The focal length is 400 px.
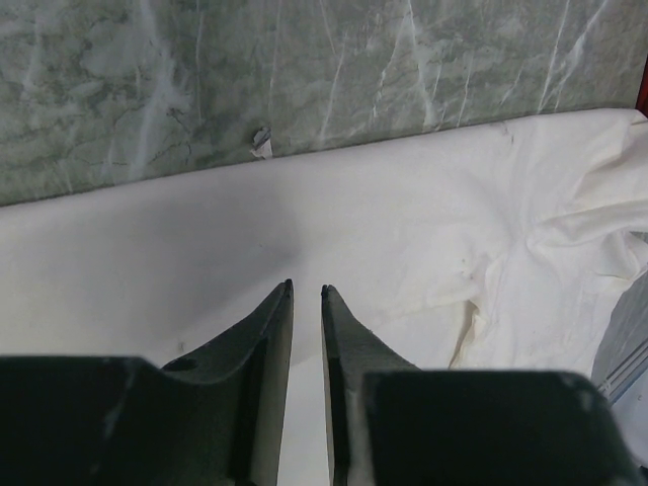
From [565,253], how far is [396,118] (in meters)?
0.24

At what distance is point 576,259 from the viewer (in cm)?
35.5

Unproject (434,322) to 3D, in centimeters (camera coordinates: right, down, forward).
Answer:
(7.2, 4.9, 25.4)

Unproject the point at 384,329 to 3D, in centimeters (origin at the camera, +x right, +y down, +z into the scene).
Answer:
(3.5, 4.8, 22.7)

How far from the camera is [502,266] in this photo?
11.00 inches

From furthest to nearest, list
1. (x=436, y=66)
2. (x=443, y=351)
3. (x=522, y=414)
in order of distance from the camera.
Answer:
(x=443, y=351), (x=436, y=66), (x=522, y=414)

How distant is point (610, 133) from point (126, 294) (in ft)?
1.14

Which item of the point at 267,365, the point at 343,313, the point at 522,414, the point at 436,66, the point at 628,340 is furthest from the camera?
the point at 628,340

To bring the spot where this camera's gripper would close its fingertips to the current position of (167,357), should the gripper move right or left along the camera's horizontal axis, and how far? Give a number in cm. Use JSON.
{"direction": "left", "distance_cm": 5.6}

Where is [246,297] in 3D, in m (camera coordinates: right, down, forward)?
(-0.032, 0.022, 0.169)

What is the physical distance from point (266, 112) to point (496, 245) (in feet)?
0.61

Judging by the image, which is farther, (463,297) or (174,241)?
(463,297)

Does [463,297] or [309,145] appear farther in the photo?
[463,297]

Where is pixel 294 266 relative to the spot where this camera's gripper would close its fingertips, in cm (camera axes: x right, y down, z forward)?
(-0.7, -0.8, 2.8)

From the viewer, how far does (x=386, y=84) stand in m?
0.18

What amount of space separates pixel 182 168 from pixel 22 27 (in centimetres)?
5.6

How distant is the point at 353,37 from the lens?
0.533 feet

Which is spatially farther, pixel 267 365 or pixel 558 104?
pixel 558 104

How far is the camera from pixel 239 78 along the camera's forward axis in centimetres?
14.2

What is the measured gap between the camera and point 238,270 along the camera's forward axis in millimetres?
164

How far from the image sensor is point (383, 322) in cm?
22.4

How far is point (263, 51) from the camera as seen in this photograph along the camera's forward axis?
0.14 meters

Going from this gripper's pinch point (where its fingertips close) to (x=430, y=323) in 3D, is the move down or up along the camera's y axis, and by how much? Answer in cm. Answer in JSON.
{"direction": "down", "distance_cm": 3.2}

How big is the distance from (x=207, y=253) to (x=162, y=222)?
0.070 feet

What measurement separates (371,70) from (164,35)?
0.09 meters

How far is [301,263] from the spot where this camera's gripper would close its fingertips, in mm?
32

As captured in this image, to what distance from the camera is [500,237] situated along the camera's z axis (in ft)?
0.87
